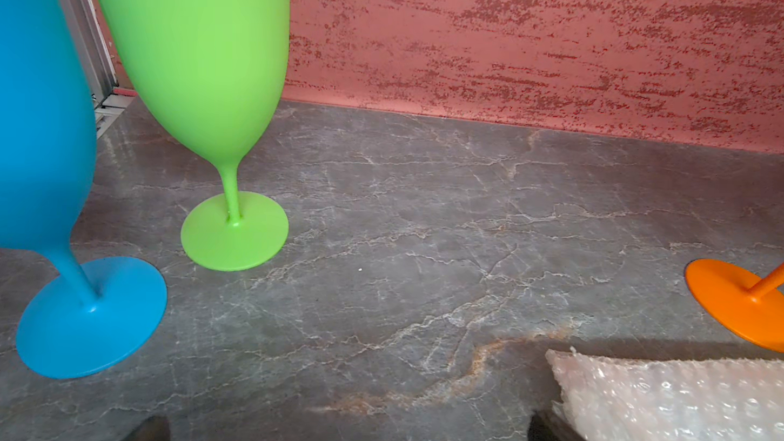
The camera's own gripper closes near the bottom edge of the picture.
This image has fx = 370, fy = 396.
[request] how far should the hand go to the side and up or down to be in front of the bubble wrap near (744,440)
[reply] right 17.8 cm; down 6.7 cm
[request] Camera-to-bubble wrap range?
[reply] approximately 16.4 cm
